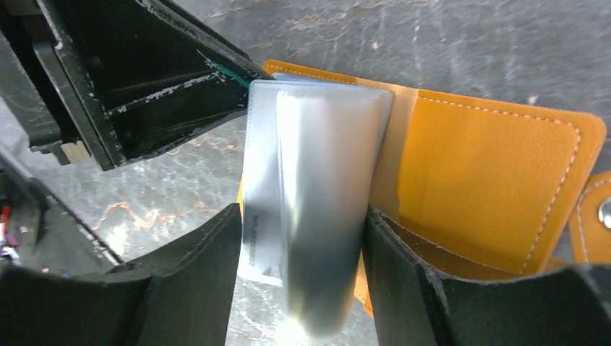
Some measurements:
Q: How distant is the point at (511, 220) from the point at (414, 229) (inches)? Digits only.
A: 1.5
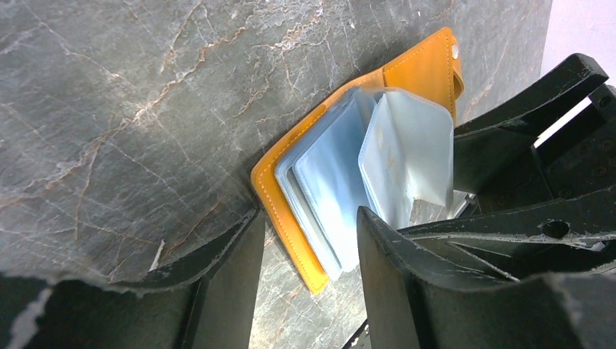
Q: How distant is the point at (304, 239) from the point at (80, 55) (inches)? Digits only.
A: 4.7
